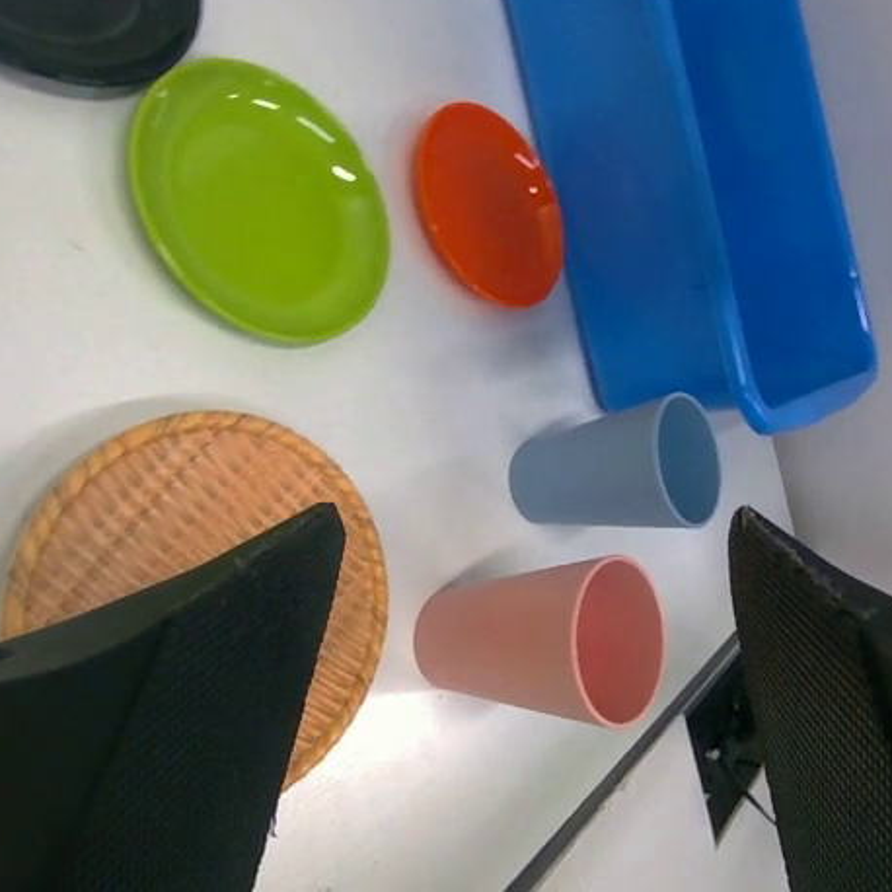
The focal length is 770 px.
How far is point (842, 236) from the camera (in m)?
0.81
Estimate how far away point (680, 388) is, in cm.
57.2
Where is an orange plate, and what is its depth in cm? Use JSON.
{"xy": [489, 209], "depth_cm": 56.0}
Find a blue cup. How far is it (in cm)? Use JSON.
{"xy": [641, 464], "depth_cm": 45.9}
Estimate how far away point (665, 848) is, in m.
0.61
